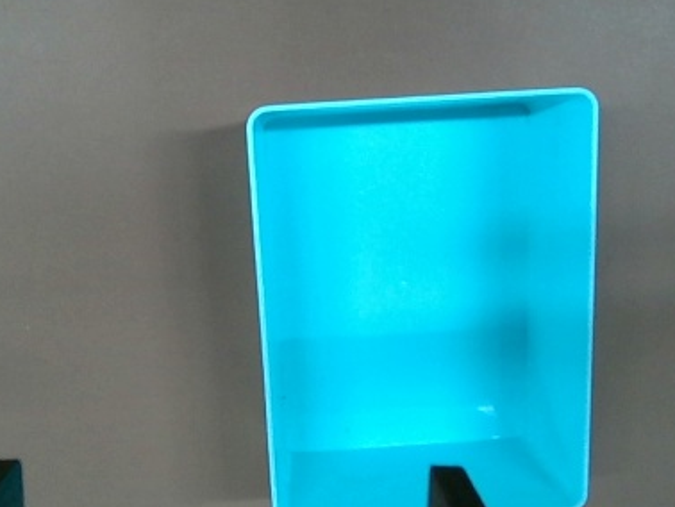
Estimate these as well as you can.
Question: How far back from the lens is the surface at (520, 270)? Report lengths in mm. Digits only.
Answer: 614

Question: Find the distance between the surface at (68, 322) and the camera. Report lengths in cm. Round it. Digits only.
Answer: 58

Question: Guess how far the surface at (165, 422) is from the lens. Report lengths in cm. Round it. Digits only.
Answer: 61

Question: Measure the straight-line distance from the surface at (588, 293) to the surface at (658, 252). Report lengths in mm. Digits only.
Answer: 153

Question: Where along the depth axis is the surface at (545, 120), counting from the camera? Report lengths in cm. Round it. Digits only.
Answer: 57

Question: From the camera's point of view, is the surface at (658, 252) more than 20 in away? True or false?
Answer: true

